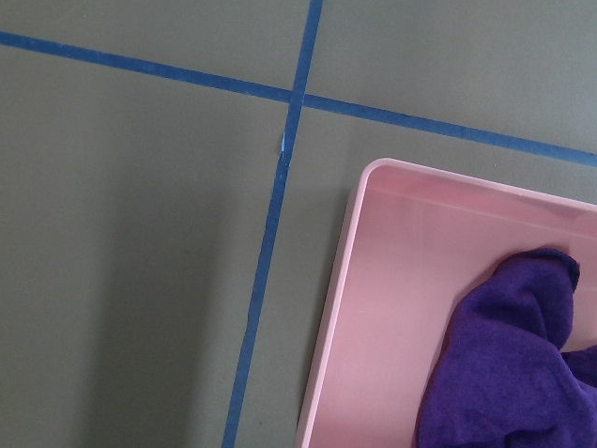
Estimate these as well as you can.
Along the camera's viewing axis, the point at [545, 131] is 35 centimetres out.
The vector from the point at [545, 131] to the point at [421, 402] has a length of 24 centimetres.
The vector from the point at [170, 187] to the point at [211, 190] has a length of 3 centimetres.
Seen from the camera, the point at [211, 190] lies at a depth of 35 centimetres.
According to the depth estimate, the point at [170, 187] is 35 centimetres from the camera.
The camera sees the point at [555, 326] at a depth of 34 centimetres.
